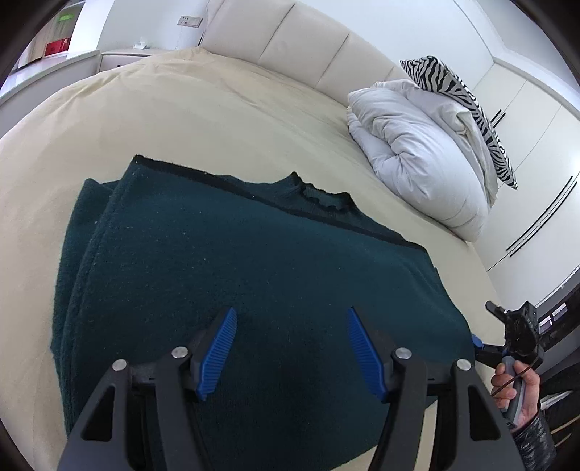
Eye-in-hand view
Which object lies further away from the lens, point (x=322, y=383) or point (x=248, y=400)?
Answer: Point (x=322, y=383), it's more distant.
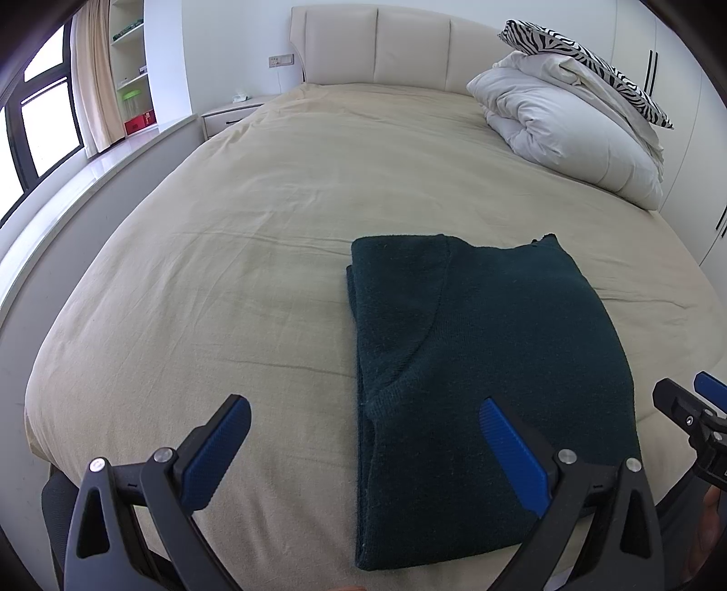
Which object lies further away from the lens, point (x=258, y=313) or point (x=406, y=172)?
Answer: Point (x=406, y=172), it's more distant.
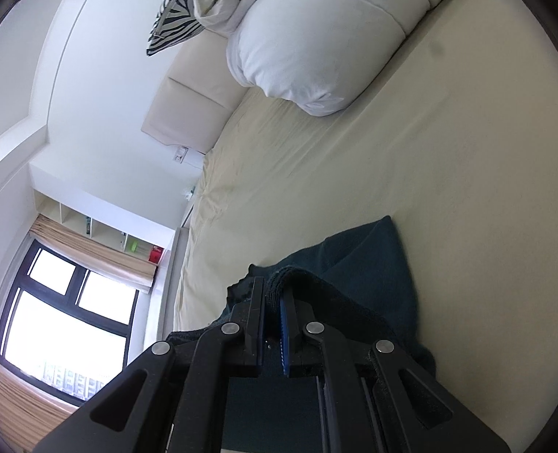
Which object lies further away from the lens, point (x=155, y=76) or point (x=309, y=345)?
Answer: Point (x=155, y=76), it's more distant.
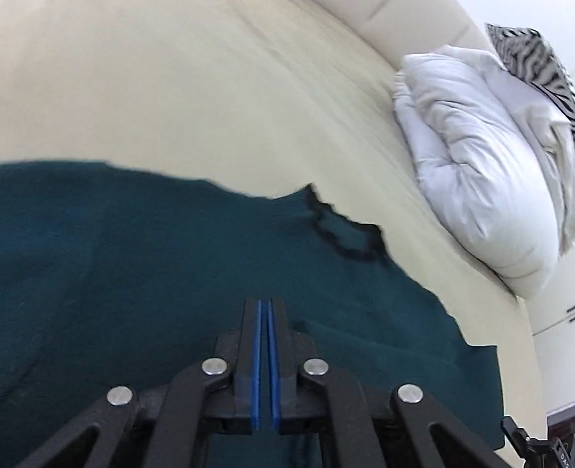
Which object lies further away from the lens, point (x=409, y=166) or point (x=37, y=143)?
Answer: Point (x=409, y=166), it's more distant.
